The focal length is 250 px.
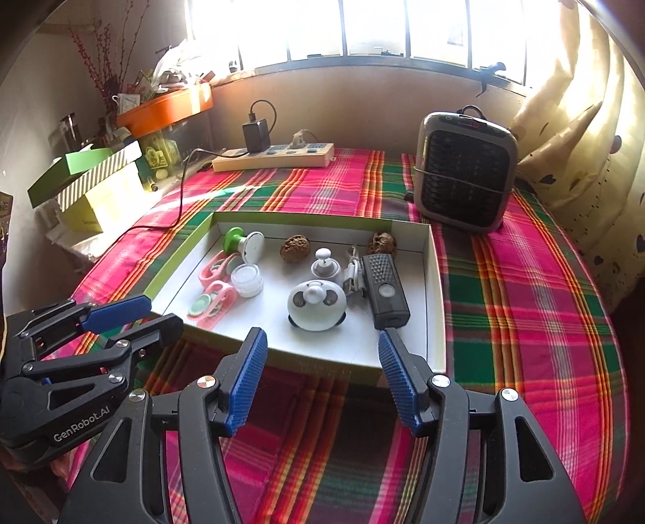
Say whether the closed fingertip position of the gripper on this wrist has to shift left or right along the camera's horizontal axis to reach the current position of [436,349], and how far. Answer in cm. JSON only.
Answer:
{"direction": "right", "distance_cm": 7.3}

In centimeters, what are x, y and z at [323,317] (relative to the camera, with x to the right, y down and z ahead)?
(0.3, 3.5, 18.3)

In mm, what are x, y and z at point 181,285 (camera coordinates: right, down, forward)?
(-145, 15, 230)

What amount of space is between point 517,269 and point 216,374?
29.8cm

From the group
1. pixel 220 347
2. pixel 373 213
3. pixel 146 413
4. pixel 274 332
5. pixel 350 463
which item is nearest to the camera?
pixel 146 413

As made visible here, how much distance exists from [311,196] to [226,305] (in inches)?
8.01

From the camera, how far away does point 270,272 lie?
0.785 ft

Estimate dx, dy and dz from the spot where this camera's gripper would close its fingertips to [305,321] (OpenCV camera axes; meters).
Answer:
(-0.012, 0.002, 0.055)

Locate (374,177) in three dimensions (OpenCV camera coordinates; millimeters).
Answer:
(89, -154, 384)

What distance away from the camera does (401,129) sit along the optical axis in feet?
1.540

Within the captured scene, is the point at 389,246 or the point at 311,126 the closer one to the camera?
the point at 389,246

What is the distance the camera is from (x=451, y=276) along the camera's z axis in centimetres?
21.9

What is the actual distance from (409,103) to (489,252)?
39.1cm

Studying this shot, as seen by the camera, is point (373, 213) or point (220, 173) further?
point (220, 173)

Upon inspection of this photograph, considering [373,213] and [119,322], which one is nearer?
[119,322]

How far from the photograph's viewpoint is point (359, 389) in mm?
154

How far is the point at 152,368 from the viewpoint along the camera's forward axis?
0.170 metres

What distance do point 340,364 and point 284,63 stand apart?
2.095 feet

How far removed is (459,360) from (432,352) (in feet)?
0.108

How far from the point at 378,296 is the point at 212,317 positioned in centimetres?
13.6

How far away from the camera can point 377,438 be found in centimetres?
12.9

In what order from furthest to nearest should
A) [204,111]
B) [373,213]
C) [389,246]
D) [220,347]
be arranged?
[204,111], [373,213], [389,246], [220,347]

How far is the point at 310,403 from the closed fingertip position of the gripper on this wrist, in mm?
58

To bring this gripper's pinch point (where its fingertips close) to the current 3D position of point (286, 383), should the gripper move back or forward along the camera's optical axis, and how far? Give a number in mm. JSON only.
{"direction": "forward", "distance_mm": 32}

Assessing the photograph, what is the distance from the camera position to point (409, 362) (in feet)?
0.284

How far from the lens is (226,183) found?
1.387ft

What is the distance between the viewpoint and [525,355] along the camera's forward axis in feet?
0.483
